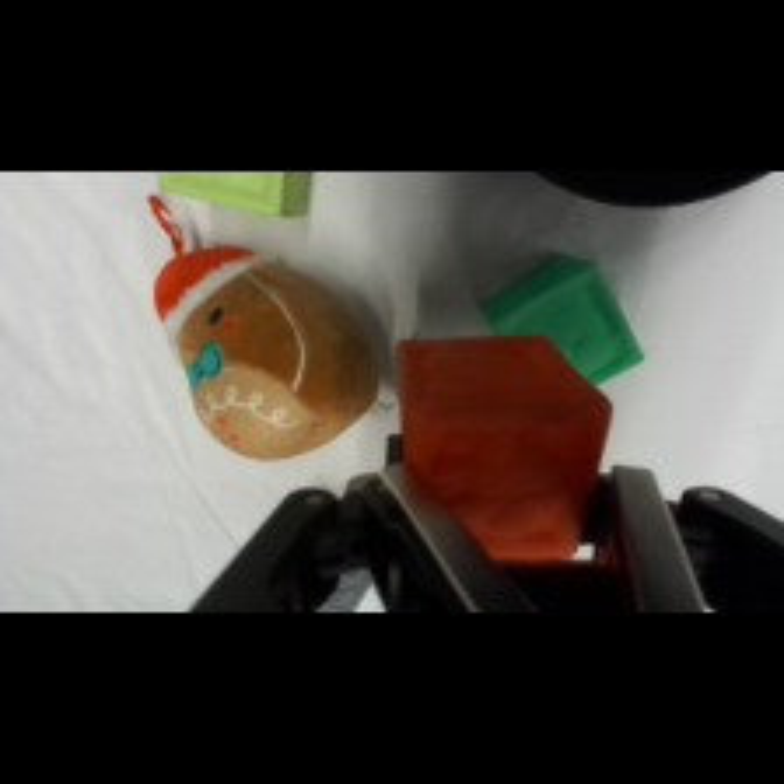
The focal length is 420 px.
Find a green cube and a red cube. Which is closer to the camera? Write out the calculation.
Green cube: pixel (568, 299), depth ≈ 19.6 cm
Red cube: pixel (505, 435), depth ≈ 11.1 cm
Depths: 11.1 < 19.6
Closer: red cube
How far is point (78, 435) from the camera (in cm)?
29.7
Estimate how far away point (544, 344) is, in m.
0.15
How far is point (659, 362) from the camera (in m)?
0.26
